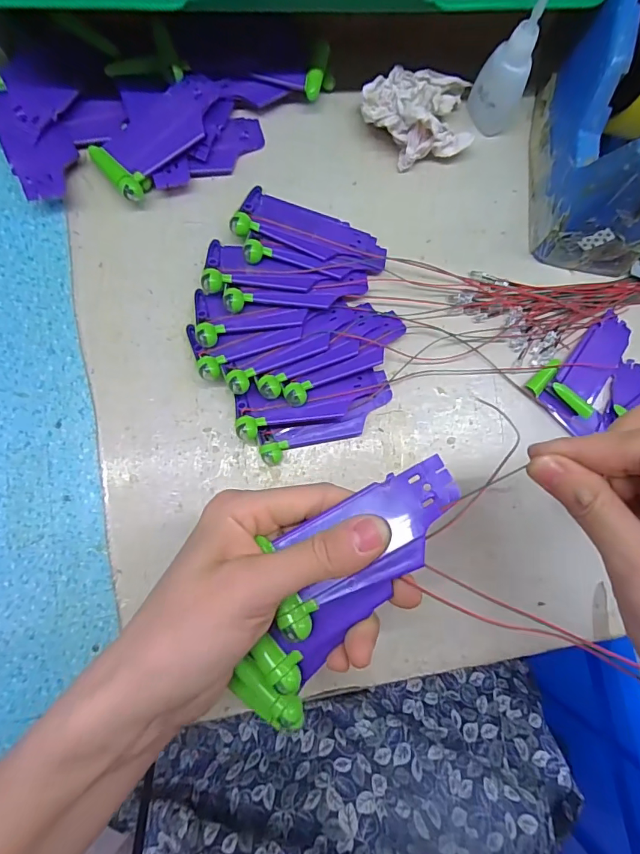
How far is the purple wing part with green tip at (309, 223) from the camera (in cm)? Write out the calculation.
Endpoints: (242, 203), (384, 261)
Physical size ~ 10.3 cm
Apparent size = sqrt((384 - 242)**2 + (261 - 203)**2) = 153 px
Focal length ~ 440 px
Depth = focal length * physical size / apparent size = 440 * 10.3 / 153 = 29.6 cm
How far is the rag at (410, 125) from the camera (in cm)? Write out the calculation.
Endpoints: (362, 87), (469, 87)
Physical size ~ 7.3 cm
Apparent size = 469 - 362 = 107 px
Depth = focal length * physical size / apparent size = 440 * 7.3 / 107 = 30.0 cm
